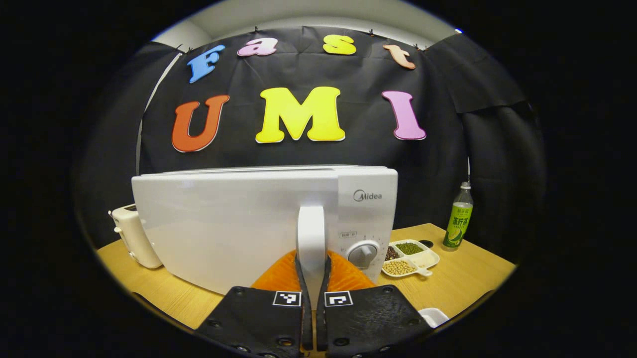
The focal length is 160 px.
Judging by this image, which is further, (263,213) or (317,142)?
(317,142)

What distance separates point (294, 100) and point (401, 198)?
0.601 metres

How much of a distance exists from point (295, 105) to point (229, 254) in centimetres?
57.3

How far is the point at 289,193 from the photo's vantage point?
148mm

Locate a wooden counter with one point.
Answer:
[468, 273]

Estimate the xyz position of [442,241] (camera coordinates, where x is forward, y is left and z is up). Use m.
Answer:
(0.329, -0.378, -0.200)

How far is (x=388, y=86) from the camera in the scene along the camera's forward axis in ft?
1.721

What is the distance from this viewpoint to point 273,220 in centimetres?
15.0

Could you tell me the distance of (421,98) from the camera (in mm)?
524

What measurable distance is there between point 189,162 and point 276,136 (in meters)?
0.396

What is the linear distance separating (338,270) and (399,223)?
581 millimetres

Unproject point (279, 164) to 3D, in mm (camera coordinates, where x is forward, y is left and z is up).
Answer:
(547, 127, 72)

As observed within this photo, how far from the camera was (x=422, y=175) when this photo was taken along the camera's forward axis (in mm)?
550

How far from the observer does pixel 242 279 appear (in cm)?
15.7

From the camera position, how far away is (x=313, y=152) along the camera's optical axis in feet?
1.804

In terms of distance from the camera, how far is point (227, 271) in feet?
0.506

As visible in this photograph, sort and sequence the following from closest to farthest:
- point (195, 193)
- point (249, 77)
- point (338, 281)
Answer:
point (338, 281) → point (195, 193) → point (249, 77)

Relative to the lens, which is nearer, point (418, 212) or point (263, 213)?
point (263, 213)
